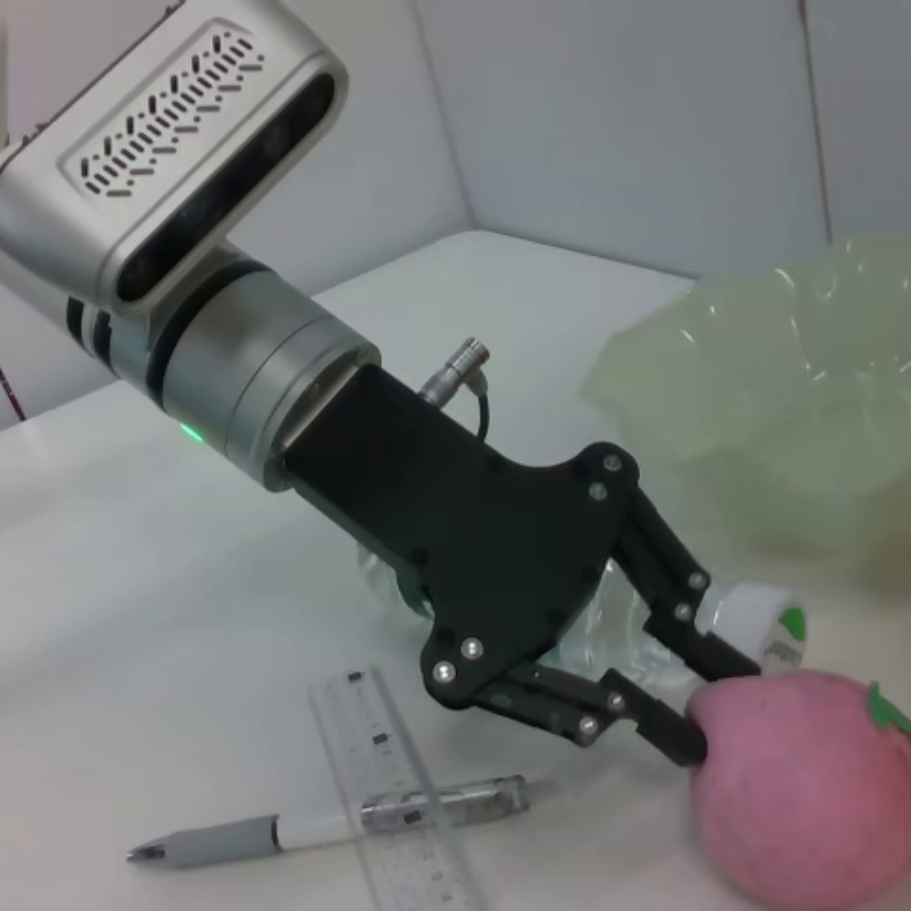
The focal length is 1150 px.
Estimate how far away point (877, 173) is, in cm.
55.8
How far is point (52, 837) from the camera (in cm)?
42.7
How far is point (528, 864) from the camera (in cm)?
35.5
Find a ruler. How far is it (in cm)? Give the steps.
Location: (416, 868)
Endpoints: (348, 816), (431, 783)
Size in pixels = √((431 − 348)² + (816 − 783)²) = 89 px
Physical size ≈ 3.0 cm
Distance from the camera = focal length × physical size ÷ size in pixels = 1150 × 3.0 ÷ 89 = 38.8 cm
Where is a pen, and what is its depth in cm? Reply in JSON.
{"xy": [496, 798], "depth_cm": 37.3}
